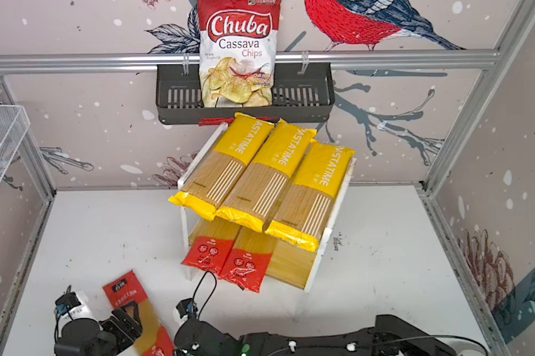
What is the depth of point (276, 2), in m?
0.858
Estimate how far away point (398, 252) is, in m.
1.083
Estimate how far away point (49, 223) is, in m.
1.180
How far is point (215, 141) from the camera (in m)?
0.841
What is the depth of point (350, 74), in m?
1.011
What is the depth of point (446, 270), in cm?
104.9
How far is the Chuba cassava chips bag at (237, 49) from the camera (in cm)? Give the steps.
Real size ≈ 16.8 cm
Edge pixels: (199, 48), (275, 50)
Size in pixels = √((275 - 199)² + (50 - 48)²) = 76 px
Focal length ≈ 400 px
Depth = focal length · real size / size in pixels = 400 · 16.8 / 76 = 88.4 cm
